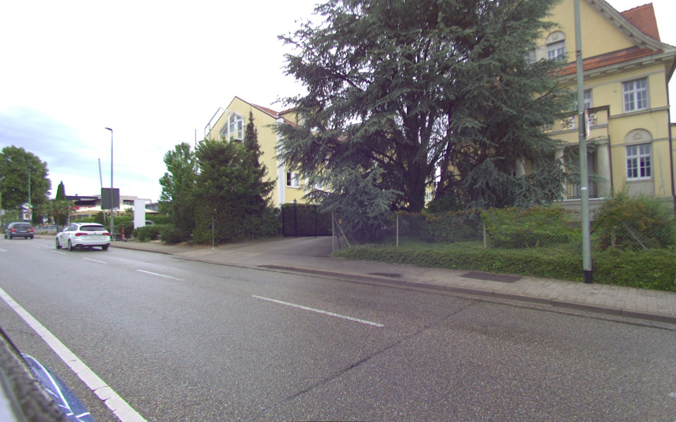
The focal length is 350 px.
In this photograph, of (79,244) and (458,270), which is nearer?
(458,270)

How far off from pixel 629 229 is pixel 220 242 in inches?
666

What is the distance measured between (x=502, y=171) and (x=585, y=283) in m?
7.16

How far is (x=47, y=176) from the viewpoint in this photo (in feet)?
262

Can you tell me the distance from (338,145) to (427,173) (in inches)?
176

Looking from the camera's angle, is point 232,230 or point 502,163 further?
point 232,230

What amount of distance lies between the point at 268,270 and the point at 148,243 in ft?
53.4

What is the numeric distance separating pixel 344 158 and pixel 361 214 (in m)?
2.12

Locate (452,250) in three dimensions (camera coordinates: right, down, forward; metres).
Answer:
(3.40, 1.13, 9.92)

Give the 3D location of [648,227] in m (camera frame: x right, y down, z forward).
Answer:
(6.95, 0.37, 7.73)

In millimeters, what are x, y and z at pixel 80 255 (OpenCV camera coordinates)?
(-12270, 2144, 17054)

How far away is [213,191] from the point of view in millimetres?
18145

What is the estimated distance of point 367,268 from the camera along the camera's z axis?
34.4 feet

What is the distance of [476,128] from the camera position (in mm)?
10454

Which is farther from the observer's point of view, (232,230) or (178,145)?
(178,145)

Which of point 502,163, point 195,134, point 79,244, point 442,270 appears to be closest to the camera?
point 442,270

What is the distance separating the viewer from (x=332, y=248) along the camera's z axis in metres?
15.6

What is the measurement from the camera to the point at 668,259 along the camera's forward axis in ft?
22.7

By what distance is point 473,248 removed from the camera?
10.3m

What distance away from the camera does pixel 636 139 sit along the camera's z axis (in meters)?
17.6

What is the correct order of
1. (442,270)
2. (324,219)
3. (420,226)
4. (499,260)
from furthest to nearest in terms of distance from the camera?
(324,219) → (420,226) → (442,270) → (499,260)

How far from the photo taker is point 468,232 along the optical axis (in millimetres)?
12203

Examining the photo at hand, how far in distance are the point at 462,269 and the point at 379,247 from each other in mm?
3945
